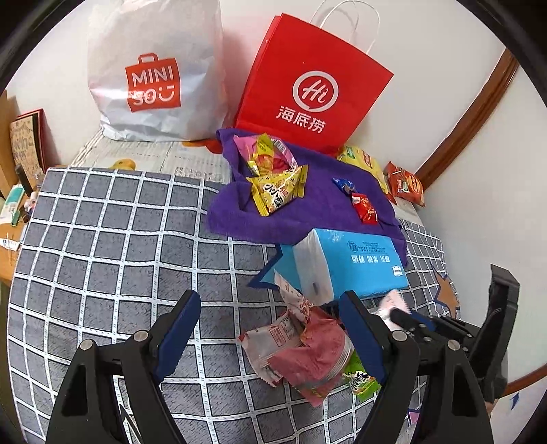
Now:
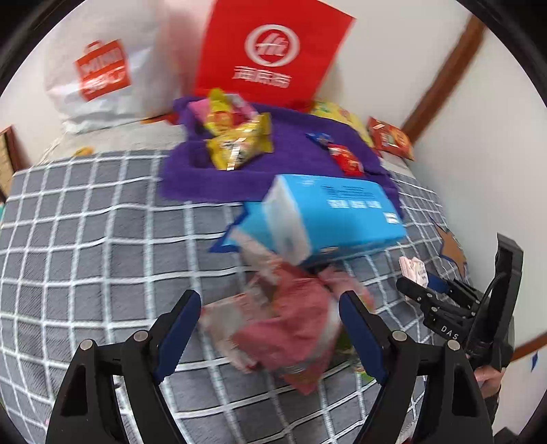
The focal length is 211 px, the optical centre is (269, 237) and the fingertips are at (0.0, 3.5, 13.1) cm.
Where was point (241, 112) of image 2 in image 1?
[282, 158]
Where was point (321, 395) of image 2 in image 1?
[324, 409]
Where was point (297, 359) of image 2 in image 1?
[316, 378]
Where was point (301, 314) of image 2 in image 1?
[323, 346]
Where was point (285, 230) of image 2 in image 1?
[313, 276]
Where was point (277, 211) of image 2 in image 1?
[307, 258]
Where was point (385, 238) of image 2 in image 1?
[390, 287]
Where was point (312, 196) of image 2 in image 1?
[337, 251]
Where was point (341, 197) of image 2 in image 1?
[360, 253]
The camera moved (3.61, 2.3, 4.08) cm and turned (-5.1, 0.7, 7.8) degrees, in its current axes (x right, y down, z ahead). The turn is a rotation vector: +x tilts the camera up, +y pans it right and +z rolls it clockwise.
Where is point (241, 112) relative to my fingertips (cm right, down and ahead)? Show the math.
Match in image 1: (282, 158)
Lens distortion: too large to triangulate
Estimated depth ≈ 24.2 cm
Right of the camera ≈ -3.7 cm
Down from the camera ≈ -16.5 cm
From the fingertips = (right, down, depth) − fingertips = (-3.7, -16.5, 24.2) − (0.0, 3.5, 13.1) = (-3.7, -20.0, 11.1) cm
Between the fingers? no
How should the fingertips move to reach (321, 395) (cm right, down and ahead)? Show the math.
Match in image 1: (324, 409)
Lens distortion: too large to triangulate
Estimated depth ≈ 14.5 cm
Right of the camera ≈ 4.6 cm
Down from the camera ≈ 14.1 cm
From the fingertips = (right, down, depth) − fingertips = (4.6, 14.1, 14.5) − (0.0, 3.5, 13.1) = (4.6, 10.6, 1.4) cm
Between the fingers? no
